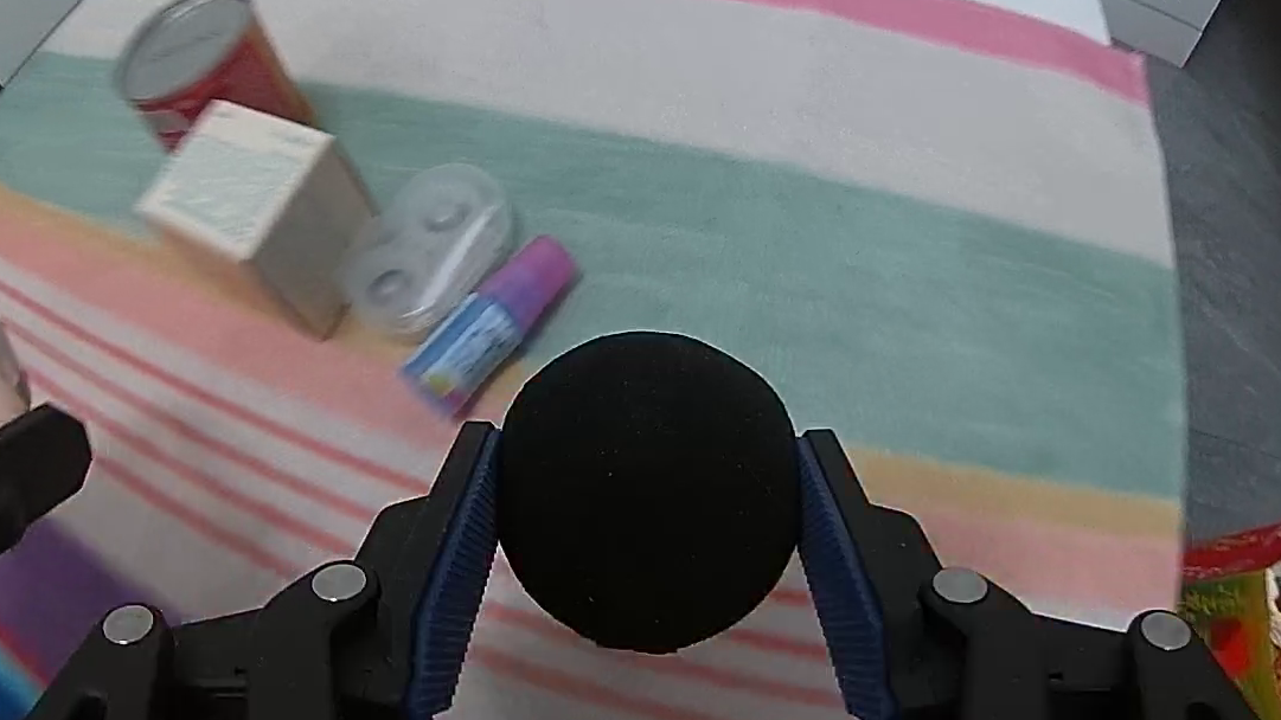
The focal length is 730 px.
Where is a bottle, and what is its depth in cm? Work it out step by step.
Pixel: (488, 326)
Endpoints: (425, 394), (562, 245)
Span in pixels = sqrt((562 - 425)^2 + (394 - 245)^2) = 202 px
Real span: about 5.7 cm
Distance from the camera = focal length * real span / span in pixels = 730 * 5.7 / 202 = 20.6 cm
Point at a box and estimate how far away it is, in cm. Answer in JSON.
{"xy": [257, 198], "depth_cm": 17.4}
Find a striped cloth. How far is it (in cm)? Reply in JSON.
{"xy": [903, 198], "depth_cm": 22.7}
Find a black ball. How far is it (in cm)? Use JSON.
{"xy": [646, 460], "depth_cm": 11.3}
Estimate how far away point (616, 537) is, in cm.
10.8
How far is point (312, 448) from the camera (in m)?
0.191
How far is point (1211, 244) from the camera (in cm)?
73.2
